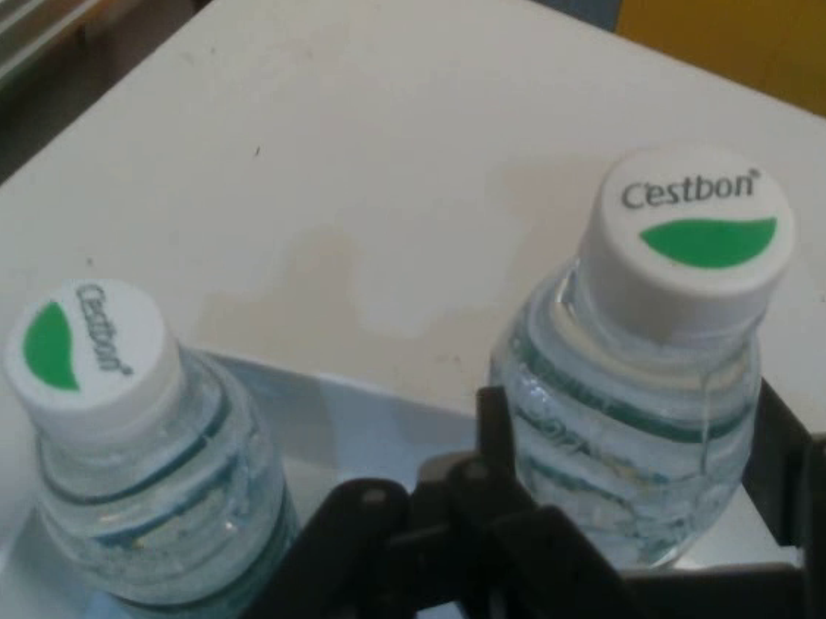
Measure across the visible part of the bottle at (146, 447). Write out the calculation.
True size ≈ 5.8 cm
Endpoints: (57, 543), (222, 368)
Size in pixels = √((222 − 57)² + (543 − 368)²) = 241 px
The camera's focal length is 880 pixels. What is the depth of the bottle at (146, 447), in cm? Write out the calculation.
Depth = focal length × true size ÷ size in pixels = 880 × 5.8 ÷ 241 = 21.2 cm
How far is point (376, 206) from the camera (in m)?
0.46
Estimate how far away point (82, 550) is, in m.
0.22
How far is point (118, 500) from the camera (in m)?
0.21
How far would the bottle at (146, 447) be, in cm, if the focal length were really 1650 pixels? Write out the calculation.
Depth = focal length × true size ÷ size in pixels = 1650 × 5.8 ÷ 241 = 39.7 cm
